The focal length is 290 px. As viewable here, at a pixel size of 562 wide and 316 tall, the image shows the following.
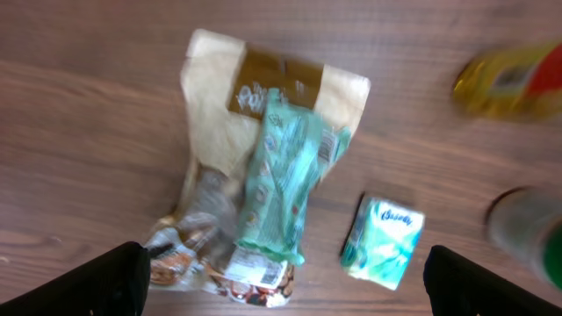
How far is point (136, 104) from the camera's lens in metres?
0.25

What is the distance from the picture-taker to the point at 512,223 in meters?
0.25

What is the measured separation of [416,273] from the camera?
0.931 feet

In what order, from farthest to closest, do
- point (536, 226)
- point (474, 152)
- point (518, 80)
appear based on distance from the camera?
point (474, 152) > point (536, 226) > point (518, 80)

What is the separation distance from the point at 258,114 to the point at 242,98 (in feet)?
0.06

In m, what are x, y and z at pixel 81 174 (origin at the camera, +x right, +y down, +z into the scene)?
(-0.189, 0.014, 0.266)

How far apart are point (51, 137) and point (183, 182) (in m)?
0.13

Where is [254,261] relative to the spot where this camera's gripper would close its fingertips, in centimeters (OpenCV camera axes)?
(-2.1, 4.7, 12.9)

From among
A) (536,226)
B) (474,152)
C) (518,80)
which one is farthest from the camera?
(474,152)

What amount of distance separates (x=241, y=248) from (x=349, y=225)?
0.11 meters

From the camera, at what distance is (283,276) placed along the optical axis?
243 millimetres

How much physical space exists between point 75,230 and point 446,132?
0.36m

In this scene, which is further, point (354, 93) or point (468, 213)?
point (468, 213)

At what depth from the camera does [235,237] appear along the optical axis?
0.21m

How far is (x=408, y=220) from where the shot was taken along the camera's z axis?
0.24 metres

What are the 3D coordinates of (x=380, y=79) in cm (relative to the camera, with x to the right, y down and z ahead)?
(8.6, -6.9, 24.7)

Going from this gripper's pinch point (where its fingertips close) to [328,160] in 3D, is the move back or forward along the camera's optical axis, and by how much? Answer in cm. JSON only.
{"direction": "forward", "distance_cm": 12.5}

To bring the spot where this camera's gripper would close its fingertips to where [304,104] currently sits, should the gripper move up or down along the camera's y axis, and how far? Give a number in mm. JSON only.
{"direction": "up", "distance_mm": 78}

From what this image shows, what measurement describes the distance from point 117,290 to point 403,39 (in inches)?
10.23

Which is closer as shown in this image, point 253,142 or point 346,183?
point 253,142

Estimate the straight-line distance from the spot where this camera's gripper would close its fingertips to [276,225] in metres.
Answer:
0.11

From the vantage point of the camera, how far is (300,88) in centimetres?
23.5

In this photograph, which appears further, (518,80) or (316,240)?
(316,240)

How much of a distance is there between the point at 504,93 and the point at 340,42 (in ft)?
0.42

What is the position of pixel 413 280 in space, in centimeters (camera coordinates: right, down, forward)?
(13.2, 12.3, 28.5)

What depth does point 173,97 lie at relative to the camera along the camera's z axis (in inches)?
9.91

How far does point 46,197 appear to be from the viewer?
271mm
